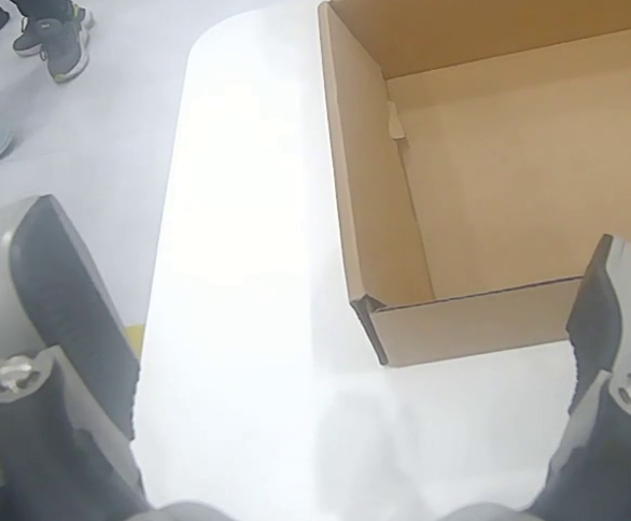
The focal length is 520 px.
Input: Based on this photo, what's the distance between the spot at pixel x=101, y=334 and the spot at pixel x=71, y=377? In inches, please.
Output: About 0.9 in
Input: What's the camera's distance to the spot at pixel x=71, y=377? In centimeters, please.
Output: About 8.2 cm
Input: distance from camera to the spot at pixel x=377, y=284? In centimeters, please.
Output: About 20.7 cm
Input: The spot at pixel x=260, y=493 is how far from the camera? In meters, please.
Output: About 0.239 m
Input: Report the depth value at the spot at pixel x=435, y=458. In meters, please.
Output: About 0.228 m
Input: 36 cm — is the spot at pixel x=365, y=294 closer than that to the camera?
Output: Yes
